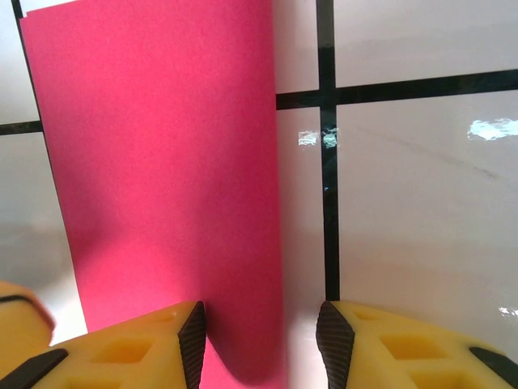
sideways and up-down gripper shift to the red paper at <155, 91> - 3.2 centimetres to the left, then 5.9 centimetres up
depth at the red paper at <155, 91> - 9.2 centimetres
